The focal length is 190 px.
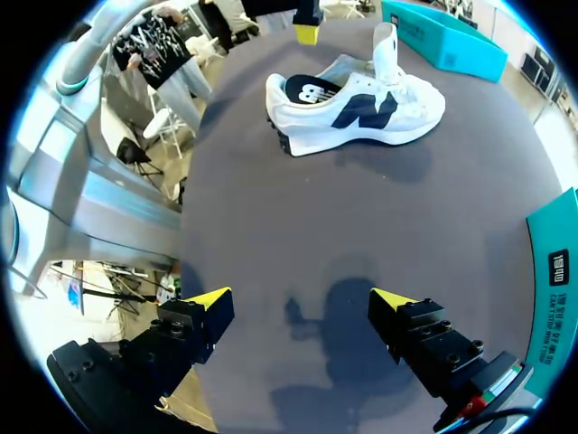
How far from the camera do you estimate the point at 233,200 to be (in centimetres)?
29.6

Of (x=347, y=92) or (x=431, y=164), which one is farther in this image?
(x=431, y=164)

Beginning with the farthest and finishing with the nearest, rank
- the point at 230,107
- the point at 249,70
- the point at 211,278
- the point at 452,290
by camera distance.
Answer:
the point at 249,70 → the point at 230,107 → the point at 211,278 → the point at 452,290

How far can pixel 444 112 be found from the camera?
239 mm

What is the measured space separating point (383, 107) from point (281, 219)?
0.694 feet

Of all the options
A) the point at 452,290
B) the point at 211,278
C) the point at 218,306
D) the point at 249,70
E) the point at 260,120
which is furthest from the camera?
the point at 249,70

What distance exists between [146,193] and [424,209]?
75.7 centimetres

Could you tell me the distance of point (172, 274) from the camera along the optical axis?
81.4 centimetres

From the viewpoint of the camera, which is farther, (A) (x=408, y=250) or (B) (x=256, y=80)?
(B) (x=256, y=80)

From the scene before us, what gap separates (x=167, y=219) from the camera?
55.5 centimetres

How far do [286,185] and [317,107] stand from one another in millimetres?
122

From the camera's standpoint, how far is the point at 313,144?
26.5 centimetres

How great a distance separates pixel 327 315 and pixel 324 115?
24.9cm

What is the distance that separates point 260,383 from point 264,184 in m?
0.31

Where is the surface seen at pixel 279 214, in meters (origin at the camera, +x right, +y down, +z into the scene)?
(-0.031, -0.011, 0.267)

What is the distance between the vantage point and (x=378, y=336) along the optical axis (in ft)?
0.63

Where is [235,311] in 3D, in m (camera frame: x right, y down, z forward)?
(-0.098, 0.131, 0.246)

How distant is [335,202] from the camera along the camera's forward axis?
25.1 centimetres

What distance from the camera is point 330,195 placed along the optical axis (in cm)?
25.5

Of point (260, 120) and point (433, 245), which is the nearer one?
point (433, 245)

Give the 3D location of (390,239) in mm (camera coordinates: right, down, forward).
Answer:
(111, 21, 220)

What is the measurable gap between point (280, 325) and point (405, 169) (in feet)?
0.91

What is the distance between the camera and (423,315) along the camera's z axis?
6.2 centimetres
